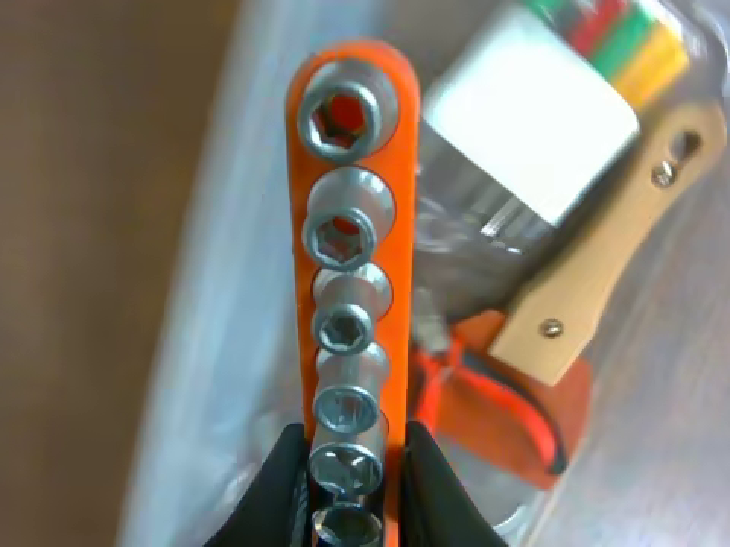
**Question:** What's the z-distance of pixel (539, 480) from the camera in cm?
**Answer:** 25.2

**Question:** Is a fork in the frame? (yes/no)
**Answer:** No

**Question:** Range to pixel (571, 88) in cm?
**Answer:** 18.8

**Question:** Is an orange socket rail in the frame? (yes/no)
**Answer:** Yes

